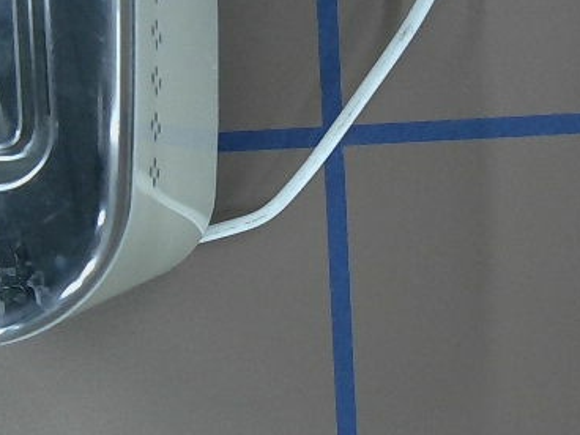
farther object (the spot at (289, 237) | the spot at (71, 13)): the spot at (289, 237)
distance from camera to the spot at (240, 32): 0.360 m
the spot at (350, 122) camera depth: 0.353 m
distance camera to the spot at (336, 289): 0.362 m
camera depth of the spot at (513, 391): 0.359 m
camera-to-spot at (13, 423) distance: 0.372 m
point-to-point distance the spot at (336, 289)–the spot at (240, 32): 0.134 m
